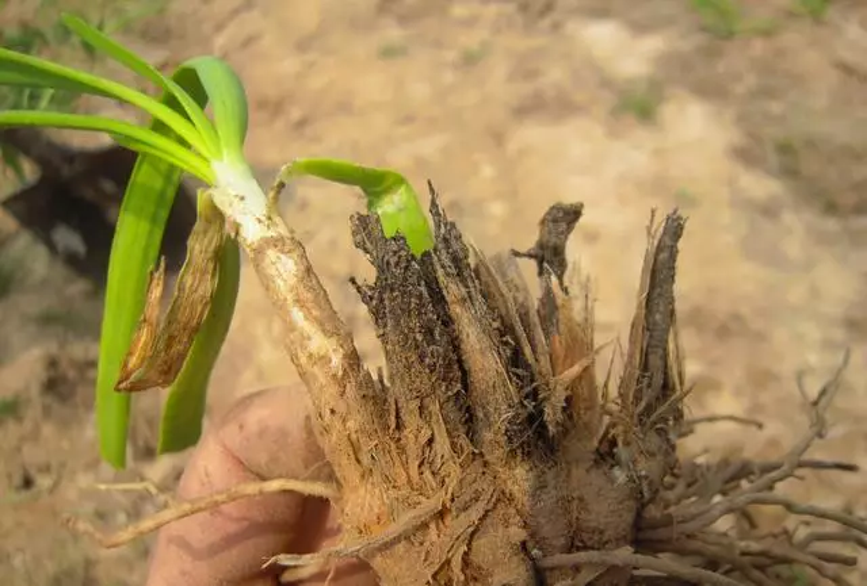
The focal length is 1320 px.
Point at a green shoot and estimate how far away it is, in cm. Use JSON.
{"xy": [377, 195], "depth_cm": 18.5}
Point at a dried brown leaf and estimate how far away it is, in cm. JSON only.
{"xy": [180, 309], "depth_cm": 17.9}
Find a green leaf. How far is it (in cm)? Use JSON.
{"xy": [134, 278], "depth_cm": 19.0}
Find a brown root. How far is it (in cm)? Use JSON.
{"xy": [191, 508], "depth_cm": 17.5}
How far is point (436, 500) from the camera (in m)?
0.166
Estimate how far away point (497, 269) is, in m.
0.176
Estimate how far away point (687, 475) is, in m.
0.199
